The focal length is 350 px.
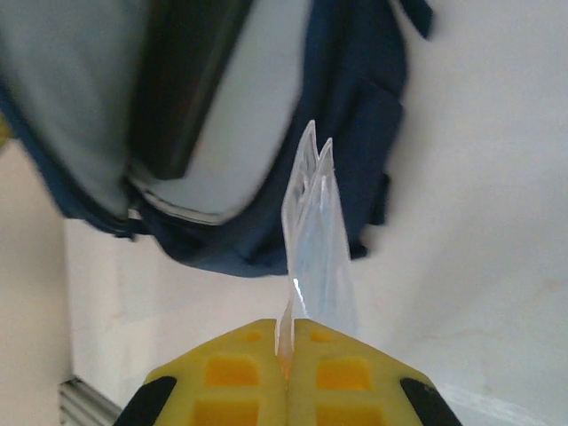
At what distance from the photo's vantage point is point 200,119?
0.969 feet

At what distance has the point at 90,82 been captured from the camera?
25.4 cm

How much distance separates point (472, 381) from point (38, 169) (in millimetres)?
300

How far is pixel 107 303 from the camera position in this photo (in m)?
0.536

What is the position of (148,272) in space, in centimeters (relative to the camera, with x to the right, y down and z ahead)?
(-17.5, 7.8, 45.4)

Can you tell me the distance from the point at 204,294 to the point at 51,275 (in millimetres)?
464

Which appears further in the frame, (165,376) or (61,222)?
(61,222)

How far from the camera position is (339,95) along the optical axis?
0.204 m

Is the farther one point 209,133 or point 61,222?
point 61,222

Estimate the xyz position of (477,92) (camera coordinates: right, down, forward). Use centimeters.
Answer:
(11.8, -7.3, 20.9)

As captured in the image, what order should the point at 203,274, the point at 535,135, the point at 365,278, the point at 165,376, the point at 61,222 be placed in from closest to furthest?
the point at 165,376
the point at 535,135
the point at 365,278
the point at 203,274
the point at 61,222

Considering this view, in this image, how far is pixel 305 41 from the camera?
0.640 ft

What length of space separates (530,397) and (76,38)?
0.358 meters

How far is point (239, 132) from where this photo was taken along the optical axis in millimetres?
302

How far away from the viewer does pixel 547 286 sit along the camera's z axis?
19.3 cm

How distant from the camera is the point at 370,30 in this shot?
20.2 centimetres

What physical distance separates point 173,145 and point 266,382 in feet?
0.907
